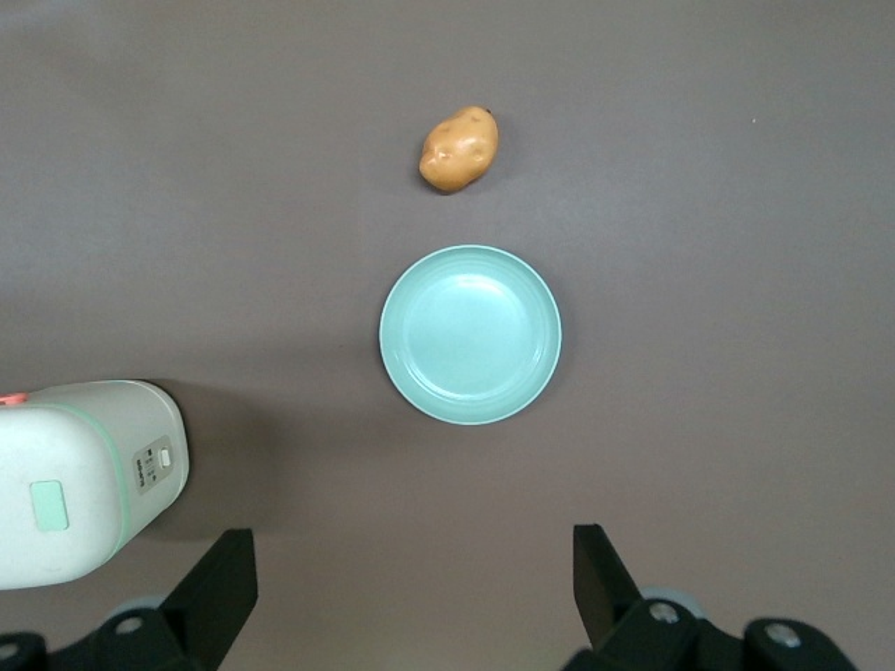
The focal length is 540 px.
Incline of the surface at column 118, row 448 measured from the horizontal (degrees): 86
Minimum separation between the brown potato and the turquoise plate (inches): 2.3
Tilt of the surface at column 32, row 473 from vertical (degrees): 87
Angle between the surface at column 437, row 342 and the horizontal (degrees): 1
